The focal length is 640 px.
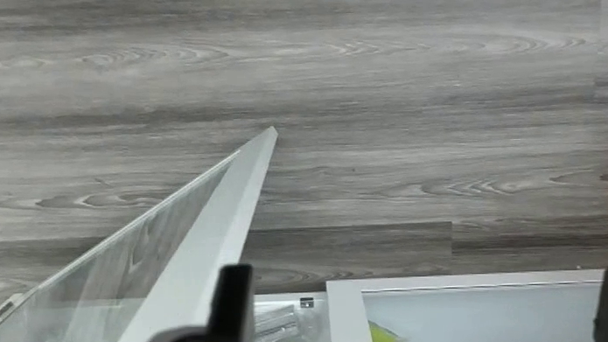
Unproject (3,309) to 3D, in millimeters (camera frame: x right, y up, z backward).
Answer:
(-566, -260, -1192)

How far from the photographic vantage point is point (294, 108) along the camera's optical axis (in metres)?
1.347

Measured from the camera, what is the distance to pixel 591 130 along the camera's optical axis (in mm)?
1365

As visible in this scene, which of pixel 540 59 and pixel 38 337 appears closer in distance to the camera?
pixel 38 337

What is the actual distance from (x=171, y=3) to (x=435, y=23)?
1.731 ft

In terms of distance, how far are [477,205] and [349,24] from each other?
0.472m

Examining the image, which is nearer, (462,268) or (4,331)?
(4,331)

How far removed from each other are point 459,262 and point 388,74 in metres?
0.443

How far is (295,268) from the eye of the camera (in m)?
1.410

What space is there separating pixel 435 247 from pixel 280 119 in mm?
441

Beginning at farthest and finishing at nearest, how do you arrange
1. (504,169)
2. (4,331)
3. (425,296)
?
1. (504,169)
2. (425,296)
3. (4,331)

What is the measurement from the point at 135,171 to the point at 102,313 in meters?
0.304

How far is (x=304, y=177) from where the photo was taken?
1374 millimetres

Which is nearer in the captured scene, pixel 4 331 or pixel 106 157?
pixel 4 331

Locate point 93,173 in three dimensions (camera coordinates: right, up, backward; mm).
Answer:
(-448, -7, -1370)

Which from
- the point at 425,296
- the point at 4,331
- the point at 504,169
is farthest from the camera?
the point at 504,169

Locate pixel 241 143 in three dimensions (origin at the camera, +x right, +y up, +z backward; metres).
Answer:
(-0.131, 0.057, -1.360)

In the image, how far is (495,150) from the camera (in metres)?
1.368

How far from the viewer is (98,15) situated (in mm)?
1313

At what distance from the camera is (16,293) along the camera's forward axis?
1420 millimetres

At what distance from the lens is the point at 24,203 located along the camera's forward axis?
1.382m

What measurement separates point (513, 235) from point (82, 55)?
0.988 meters

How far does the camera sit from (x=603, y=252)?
55.74 inches
